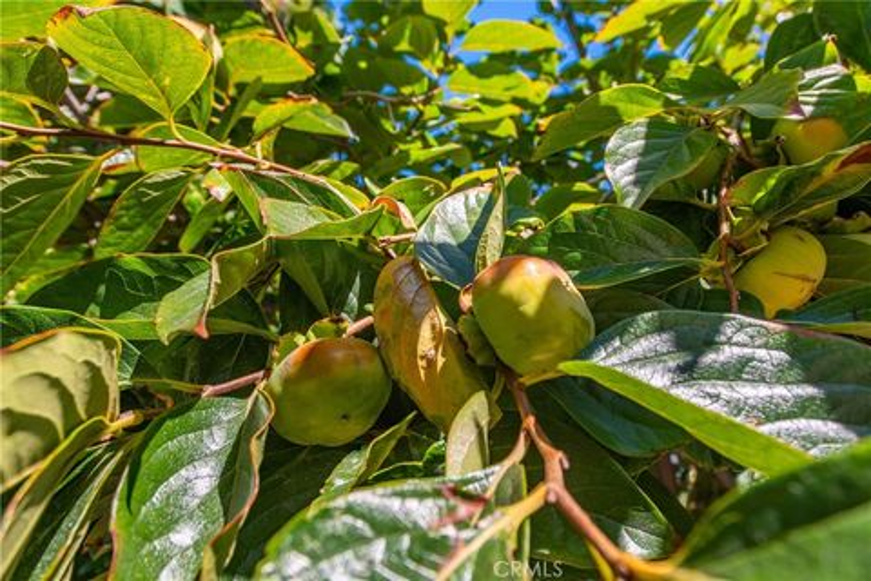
<question>I'm wondering whether the ripe fruit seen at <329, 391> is less wide than 1.8 in.
Options: No | Yes</question>
<answer>No</answer>
<question>I'm wondering whether the green persimmon seen at <530, 313> is less wide than 1 in.
Options: Yes | No</question>
<answer>No</answer>
